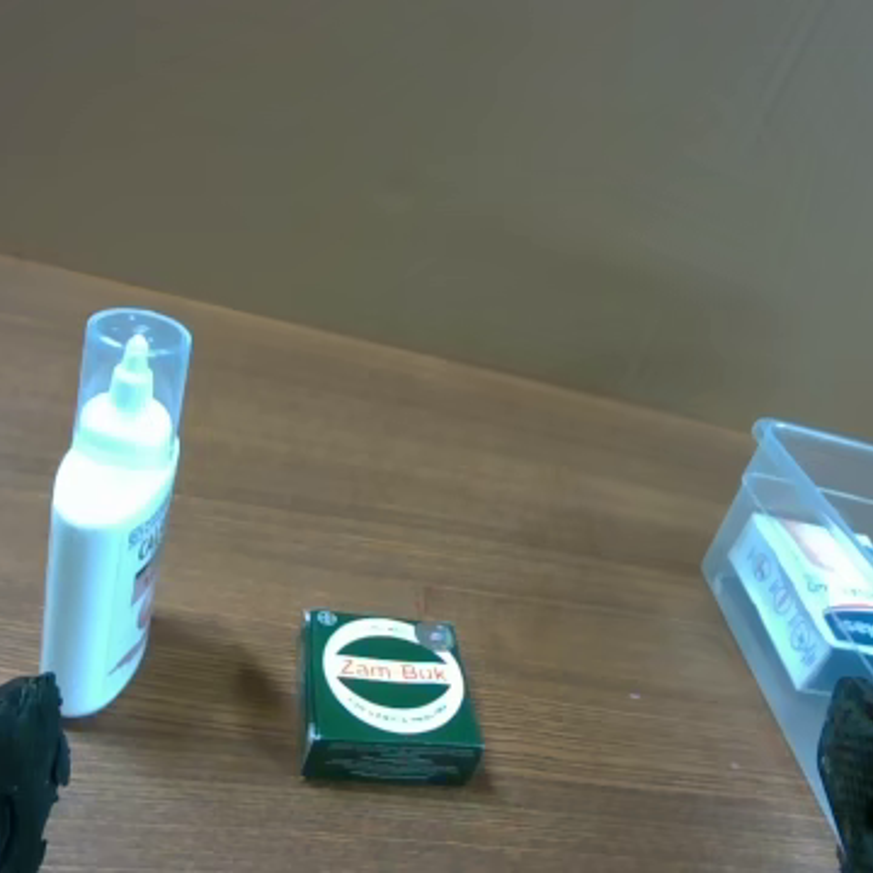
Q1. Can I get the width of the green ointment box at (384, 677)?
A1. Around 6.2 centimetres across.

